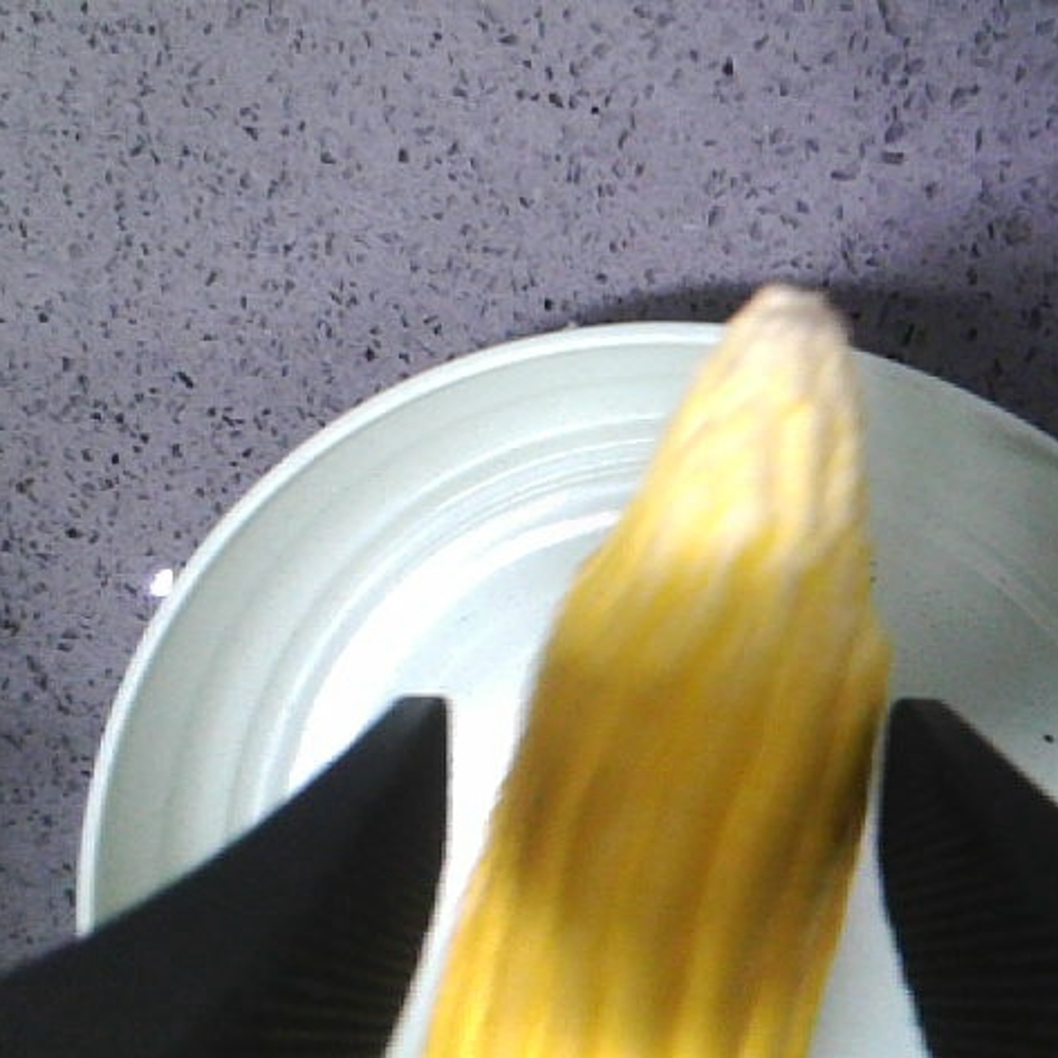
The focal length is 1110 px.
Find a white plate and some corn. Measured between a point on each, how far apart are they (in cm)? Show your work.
White plate: pixel (400, 559), depth ≈ 19.7 cm
Corn: pixel (651, 917), depth ≈ 11.0 cm
Offset across the image ≈ 5.6 cm
Depth offset = 19.7 - 11.0 = 8.7 cm
Total distance = sqrt(offset across the image^2 + depth offset^2) = sqrt(5.6^2 + 8.7^2) = 10.3 cm
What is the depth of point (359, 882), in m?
0.087
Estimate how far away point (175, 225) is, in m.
0.223
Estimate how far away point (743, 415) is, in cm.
11.9
